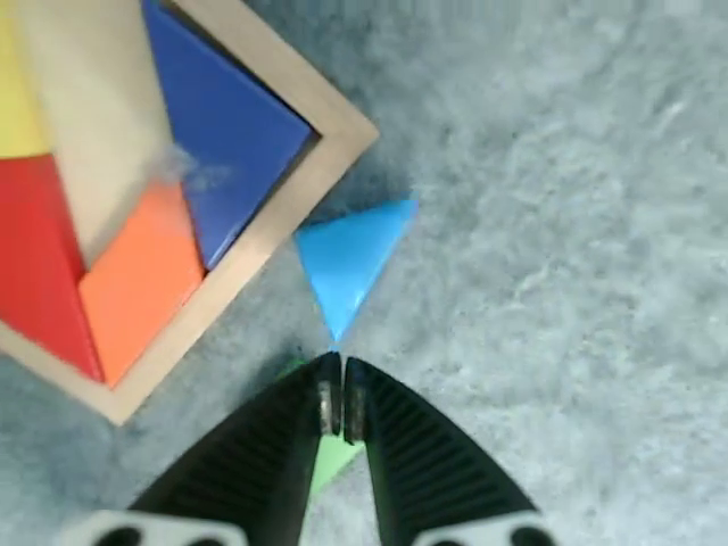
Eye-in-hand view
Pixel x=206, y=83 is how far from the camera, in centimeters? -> 12.3 cm
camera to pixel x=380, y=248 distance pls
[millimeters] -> 138 mm
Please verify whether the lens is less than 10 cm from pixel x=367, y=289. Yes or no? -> No
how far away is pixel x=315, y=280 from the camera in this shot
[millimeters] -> 140 mm
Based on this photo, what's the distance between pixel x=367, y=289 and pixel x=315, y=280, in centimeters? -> 1.5 cm
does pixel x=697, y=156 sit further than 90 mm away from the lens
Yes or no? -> Yes
